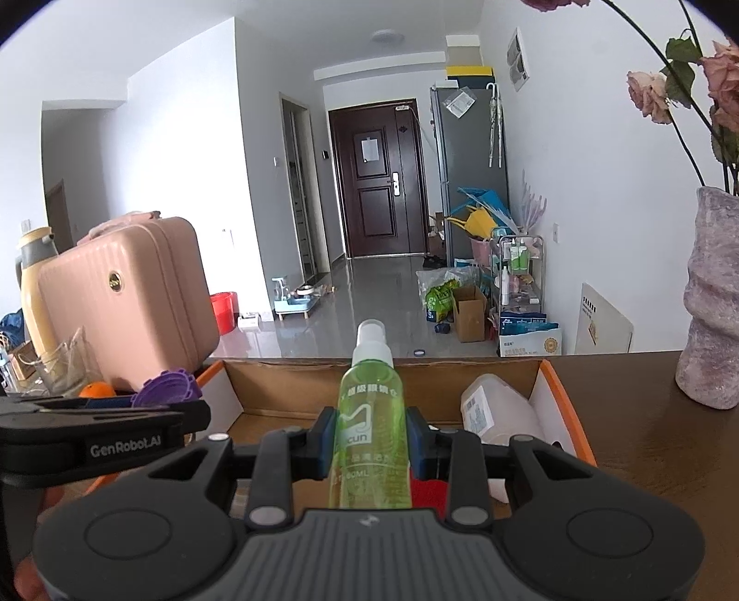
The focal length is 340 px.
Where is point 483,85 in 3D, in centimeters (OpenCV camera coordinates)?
(91.8, -203.0, 216.7)

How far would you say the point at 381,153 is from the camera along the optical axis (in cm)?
408.1

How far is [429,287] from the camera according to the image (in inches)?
101.27

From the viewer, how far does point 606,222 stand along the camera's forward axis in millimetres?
907

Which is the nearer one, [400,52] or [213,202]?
[213,202]

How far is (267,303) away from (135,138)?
216.6 cm

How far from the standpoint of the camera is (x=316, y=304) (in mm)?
3134

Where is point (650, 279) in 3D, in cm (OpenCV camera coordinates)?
(73.7, -14.5, 67.9)

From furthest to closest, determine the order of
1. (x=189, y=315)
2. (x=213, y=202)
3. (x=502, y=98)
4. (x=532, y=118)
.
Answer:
(x=213, y=202) > (x=502, y=98) > (x=532, y=118) > (x=189, y=315)

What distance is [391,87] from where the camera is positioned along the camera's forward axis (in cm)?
360.3

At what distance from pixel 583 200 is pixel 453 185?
5.383 ft

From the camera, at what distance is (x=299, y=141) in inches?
137.18

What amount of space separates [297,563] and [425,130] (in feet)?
15.34

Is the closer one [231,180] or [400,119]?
[231,180]

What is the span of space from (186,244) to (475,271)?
2.30 meters

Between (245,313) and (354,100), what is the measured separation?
10.355 ft

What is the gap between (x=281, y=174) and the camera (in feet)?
9.59

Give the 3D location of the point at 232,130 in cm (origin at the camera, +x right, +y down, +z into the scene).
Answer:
(-108.7, -158.8, 218.9)

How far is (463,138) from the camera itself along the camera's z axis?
2.37 m

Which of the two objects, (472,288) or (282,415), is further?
(472,288)

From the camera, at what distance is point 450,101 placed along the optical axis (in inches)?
88.16

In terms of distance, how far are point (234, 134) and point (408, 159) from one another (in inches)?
98.94

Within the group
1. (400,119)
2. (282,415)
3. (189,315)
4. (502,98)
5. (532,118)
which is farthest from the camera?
(400,119)
